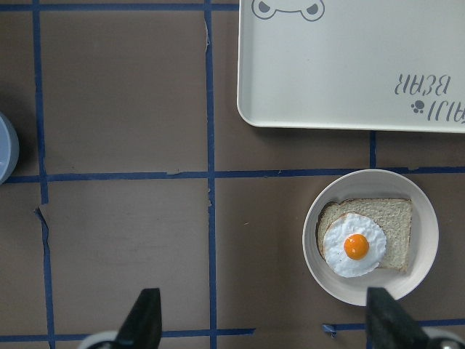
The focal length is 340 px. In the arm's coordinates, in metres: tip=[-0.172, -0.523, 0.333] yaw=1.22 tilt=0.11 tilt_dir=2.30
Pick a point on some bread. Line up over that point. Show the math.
Bread: pixel (391, 214)
Where the gripper would land: (233, 210)
Gap right in the picture ≈ 0.230 m
Gap up in the picture ≈ -0.009 m
Picture right, in the arm's axes = (cos(yaw), sin(yaw)) = (cos(1.22), sin(1.22)) = (0.344, 0.939)
Picture up, in the arm's axes = (-sin(yaw), cos(yaw)) = (-0.939, 0.344)
Move = gap right × picture right + gap up × picture up = 0.230 × (0.344, 0.939) + (-0.009) × (-0.939, 0.344) = (0.088, 0.213) m
New position = tip + move = (-0.172, -0.523) + (0.088, 0.213) = (-0.084, -0.310) m
Length of the move = √(0.088² + 0.213²) = 0.230 m
Lined up to begin with (within 0.02 m)? 0.230 ≥ 0.02, so no
